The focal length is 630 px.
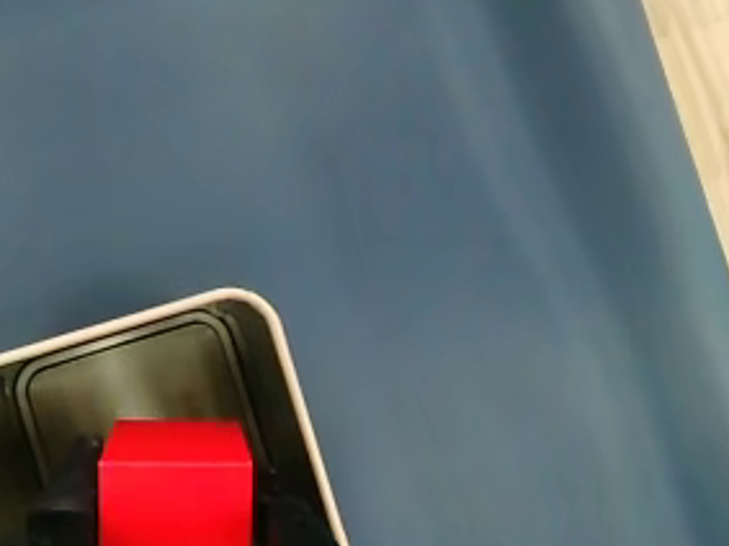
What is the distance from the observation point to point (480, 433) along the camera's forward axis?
24.2 cm

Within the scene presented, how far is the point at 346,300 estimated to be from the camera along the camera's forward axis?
0.234m

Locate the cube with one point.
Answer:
(168,513)

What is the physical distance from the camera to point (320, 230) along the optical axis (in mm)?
235

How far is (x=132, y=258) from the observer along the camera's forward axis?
21.0 cm

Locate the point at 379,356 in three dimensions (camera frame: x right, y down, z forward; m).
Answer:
(0.004, 0.031, 0.235)

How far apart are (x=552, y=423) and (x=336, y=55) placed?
15.6cm

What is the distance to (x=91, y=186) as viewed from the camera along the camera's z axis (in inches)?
8.19

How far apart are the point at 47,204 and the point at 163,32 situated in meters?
0.075

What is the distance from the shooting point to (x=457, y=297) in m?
0.248

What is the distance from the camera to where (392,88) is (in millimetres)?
253

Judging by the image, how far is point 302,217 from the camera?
0.233 m

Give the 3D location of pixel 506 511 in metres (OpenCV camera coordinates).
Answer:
(0.048, 0.086, 0.240)

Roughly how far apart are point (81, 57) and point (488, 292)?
16.9cm

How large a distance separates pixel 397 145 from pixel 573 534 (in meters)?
0.154
